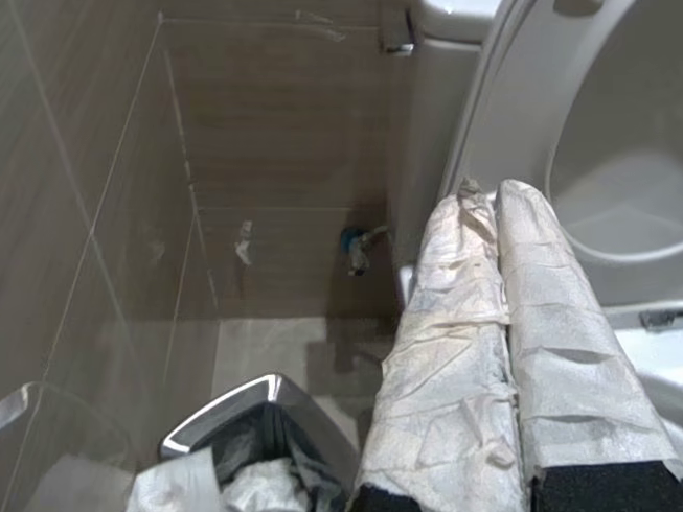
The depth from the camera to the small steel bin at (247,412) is 82.8 centimetres.
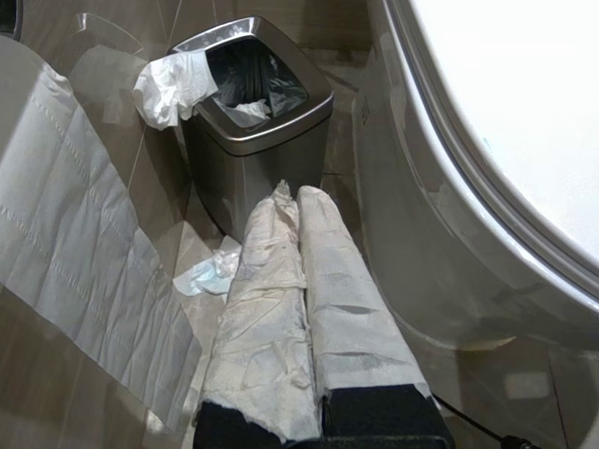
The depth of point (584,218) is 36.3 centimetres.
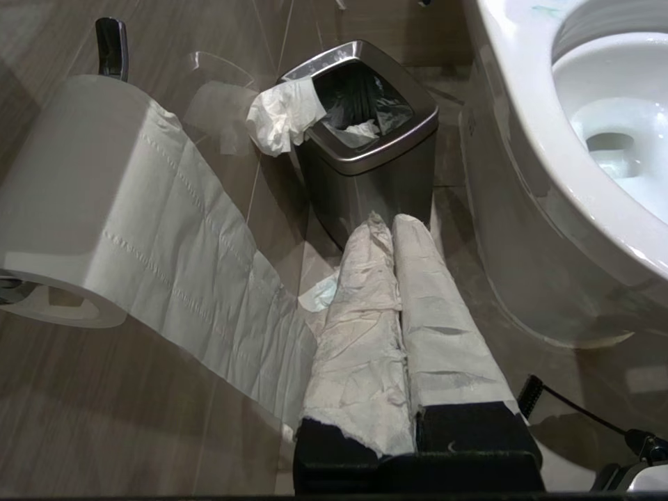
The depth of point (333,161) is 60.2 centimetres.
